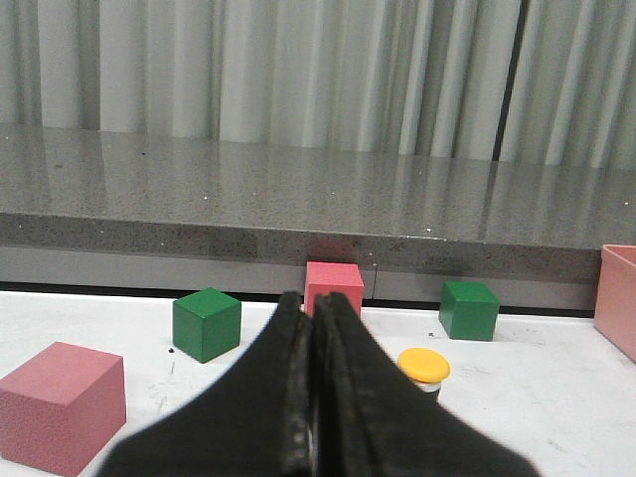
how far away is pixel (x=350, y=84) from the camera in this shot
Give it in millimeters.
around 1161 millimeters

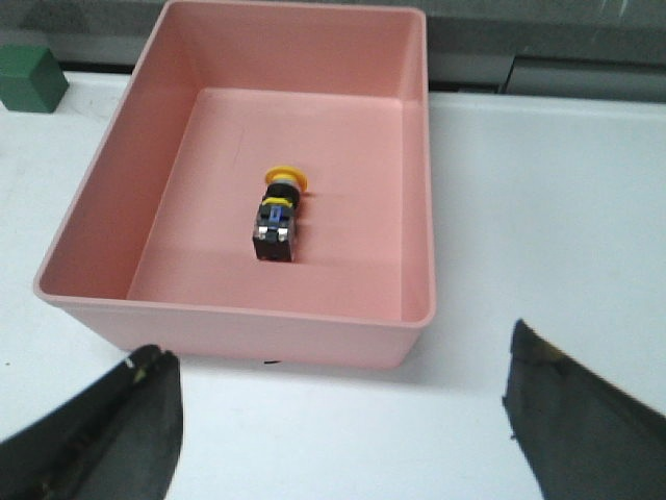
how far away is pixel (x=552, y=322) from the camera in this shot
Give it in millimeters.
around 404 millimeters

